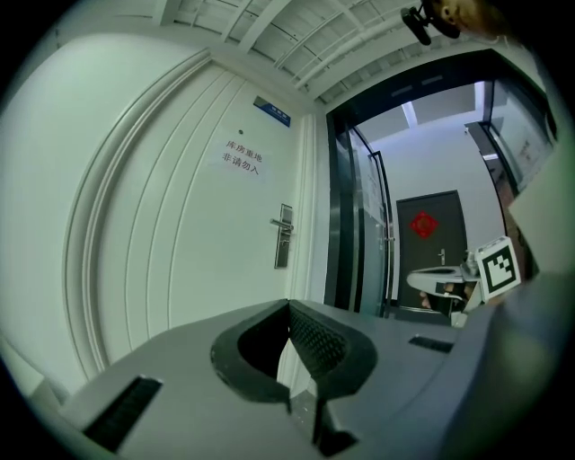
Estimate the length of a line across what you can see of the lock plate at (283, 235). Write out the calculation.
Actual size ≈ 32.7 cm
Opposite edges: (281, 207), (284, 268)
Size in the image = √((284 - 281)² + (268 - 207)²) = 61 px
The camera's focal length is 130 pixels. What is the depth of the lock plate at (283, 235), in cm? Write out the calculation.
Depth = focal length · actual size / size in the image = 130 · 32.7 / 61 = 69.7 cm
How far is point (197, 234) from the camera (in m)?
0.458
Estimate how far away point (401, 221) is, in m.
3.085
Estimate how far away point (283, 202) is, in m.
0.746
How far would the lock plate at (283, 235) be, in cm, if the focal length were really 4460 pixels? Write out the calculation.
Depth = focal length · actual size / size in the image = 4460 · 32.7 / 61 = 2390.9 cm
